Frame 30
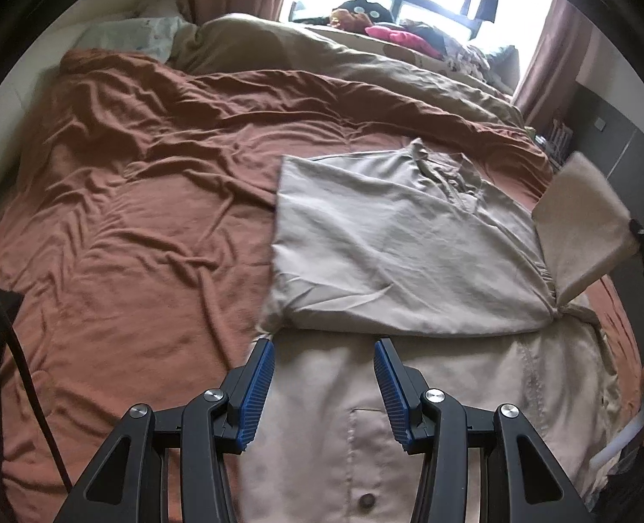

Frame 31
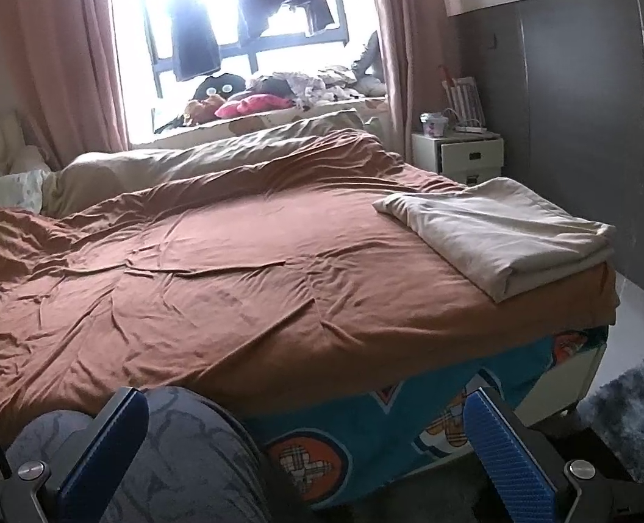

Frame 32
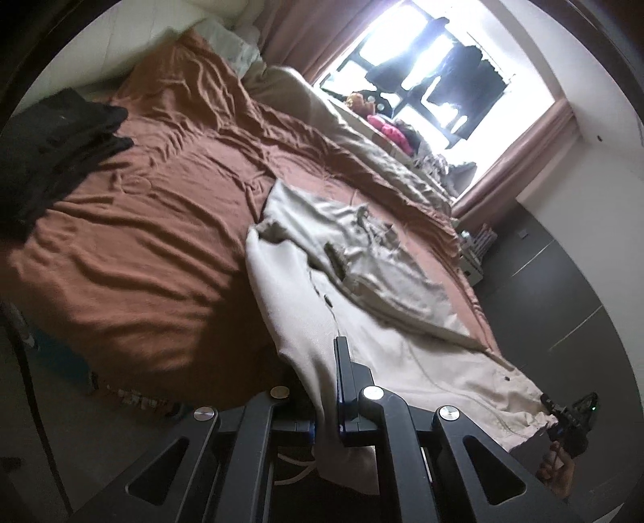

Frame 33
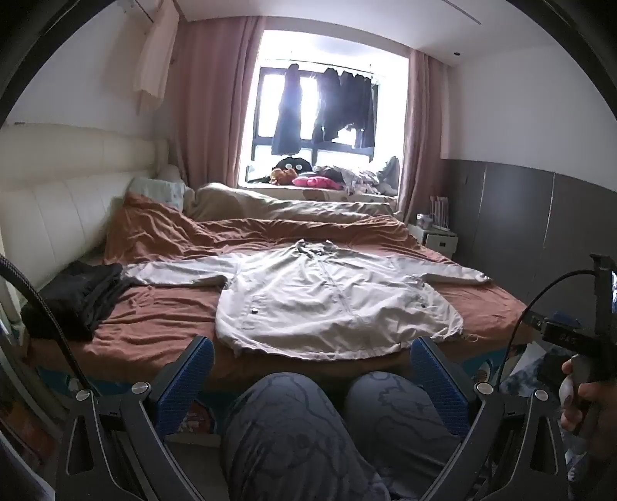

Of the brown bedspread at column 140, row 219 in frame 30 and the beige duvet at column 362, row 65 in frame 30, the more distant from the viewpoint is the beige duvet.
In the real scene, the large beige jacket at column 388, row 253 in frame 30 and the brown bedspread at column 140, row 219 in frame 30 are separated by 319 mm, point to point.
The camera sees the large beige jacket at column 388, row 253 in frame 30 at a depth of 304 mm.
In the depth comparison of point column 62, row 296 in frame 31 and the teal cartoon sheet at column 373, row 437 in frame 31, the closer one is the teal cartoon sheet at column 373, row 437 in frame 31.
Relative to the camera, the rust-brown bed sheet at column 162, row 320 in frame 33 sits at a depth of 471 mm.
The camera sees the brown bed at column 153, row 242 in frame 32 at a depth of 263 mm.
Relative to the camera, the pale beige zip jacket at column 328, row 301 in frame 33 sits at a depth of 630 mm.
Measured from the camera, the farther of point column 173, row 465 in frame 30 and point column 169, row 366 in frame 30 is point column 169, row 366 in frame 30.
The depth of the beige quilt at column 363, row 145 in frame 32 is 1148 mm.
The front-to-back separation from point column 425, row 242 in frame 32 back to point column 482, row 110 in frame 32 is 471 mm.
